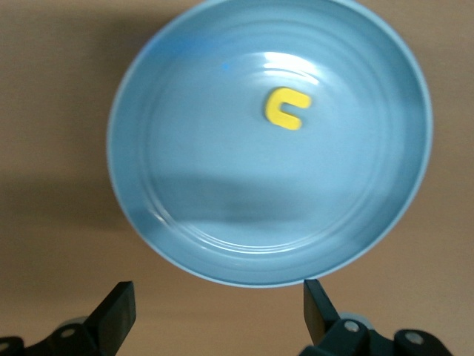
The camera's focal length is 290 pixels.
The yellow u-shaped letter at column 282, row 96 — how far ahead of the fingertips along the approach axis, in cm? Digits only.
1.8
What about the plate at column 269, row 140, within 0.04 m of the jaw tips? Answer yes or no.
No
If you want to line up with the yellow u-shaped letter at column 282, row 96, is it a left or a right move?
right
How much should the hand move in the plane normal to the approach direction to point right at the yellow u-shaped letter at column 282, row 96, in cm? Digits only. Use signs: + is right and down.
[3.7, -10.7]
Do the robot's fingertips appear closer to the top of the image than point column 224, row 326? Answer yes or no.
Yes
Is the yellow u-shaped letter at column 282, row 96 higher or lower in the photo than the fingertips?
Higher
